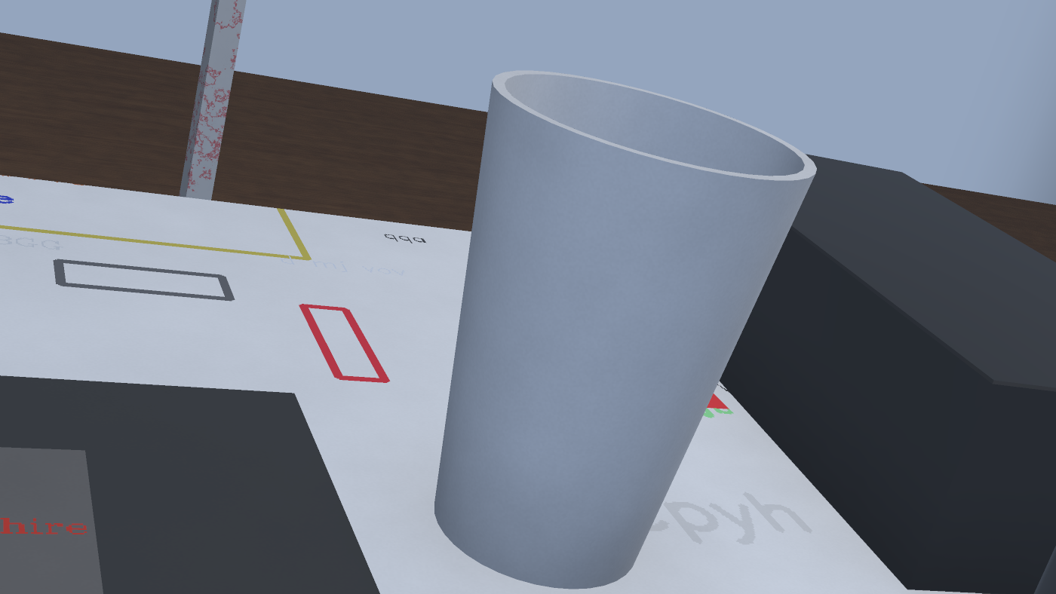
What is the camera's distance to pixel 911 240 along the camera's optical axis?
47.4 centimetres

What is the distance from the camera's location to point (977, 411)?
350 mm

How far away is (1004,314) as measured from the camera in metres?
0.411

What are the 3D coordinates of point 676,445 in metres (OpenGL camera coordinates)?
(0.036, -0.036, -0.317)

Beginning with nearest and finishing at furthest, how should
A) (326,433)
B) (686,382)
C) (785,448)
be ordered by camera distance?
(686,382), (326,433), (785,448)

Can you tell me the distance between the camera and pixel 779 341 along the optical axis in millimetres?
446

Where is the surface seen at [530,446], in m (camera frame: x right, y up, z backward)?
(0.001, -0.036, -0.307)

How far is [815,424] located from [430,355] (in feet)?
0.425

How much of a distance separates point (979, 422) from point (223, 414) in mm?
208

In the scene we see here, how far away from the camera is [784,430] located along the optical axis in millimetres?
437

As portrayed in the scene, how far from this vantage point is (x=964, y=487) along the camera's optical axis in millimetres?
358

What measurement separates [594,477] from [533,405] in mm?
24

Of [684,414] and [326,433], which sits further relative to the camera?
[326,433]

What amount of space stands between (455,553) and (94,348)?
0.432 feet

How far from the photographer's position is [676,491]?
1.279 feet

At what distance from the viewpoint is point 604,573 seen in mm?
327

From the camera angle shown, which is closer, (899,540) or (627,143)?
(627,143)
